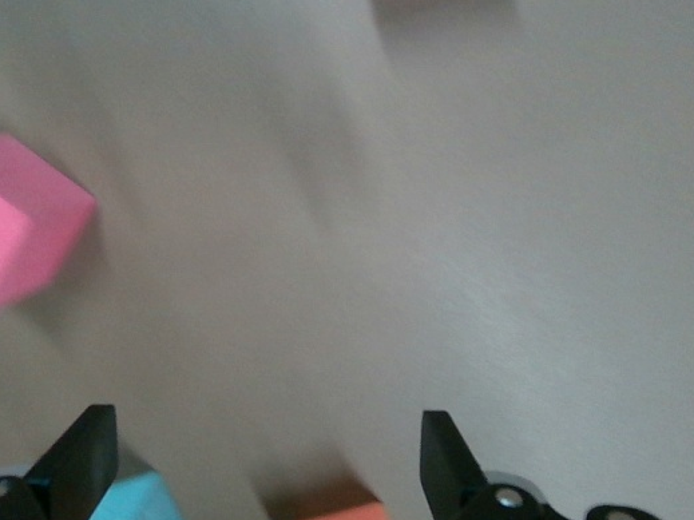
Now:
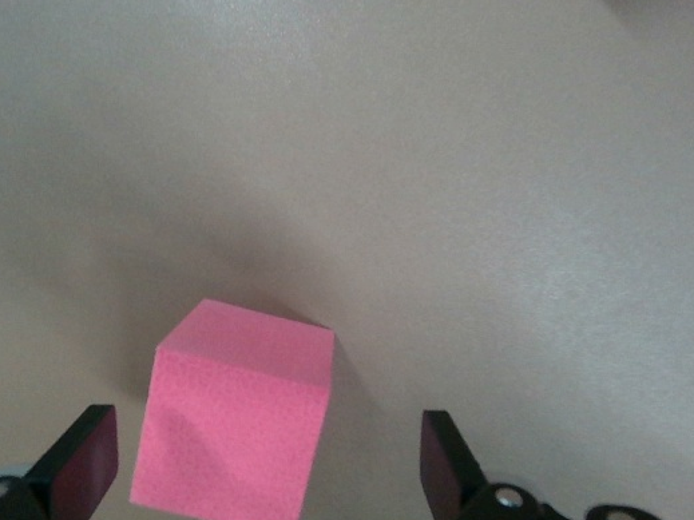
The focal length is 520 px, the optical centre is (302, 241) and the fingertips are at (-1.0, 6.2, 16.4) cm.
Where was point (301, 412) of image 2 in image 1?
[7, 227]
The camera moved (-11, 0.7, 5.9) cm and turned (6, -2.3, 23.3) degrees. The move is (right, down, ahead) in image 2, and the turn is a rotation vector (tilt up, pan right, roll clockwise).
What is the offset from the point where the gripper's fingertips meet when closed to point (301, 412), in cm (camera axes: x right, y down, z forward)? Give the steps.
In image 1: (7, 227)
Lens distortion: small
Corrected for the turn = (7, 227) rotated by (-6, 2.3, -23.3) degrees = (59, 393)
Disparity in x = 59 - 301 = -242 px
Pixels from centre = 59 - 302 = -243 px
Depth = (focal length · move right - pixels from centre · move ahead) / disparity = (520 · (-11) - (-243) · 5.9) / (-242) = (-5720 - (-1433.7)) / (-242) = -4286.3 / (-242) = 17.7 cm
Right of the camera = (x - centre x) · depth / focal length = (301 - 302) · 17.7 / 520 = 0.0 cm
Down from the camera = (y - centre y) · depth / focal length = (412 - 241) · 17.7 / 520 = 5.8 cm
From the fingertips = (right, down, depth) - fingertips = (0.0, 5.8, 17.7) - (-1.0, 6.2, 16.4) = (1.0, -0.4, 1.3) cm
Between the fingers? maybe
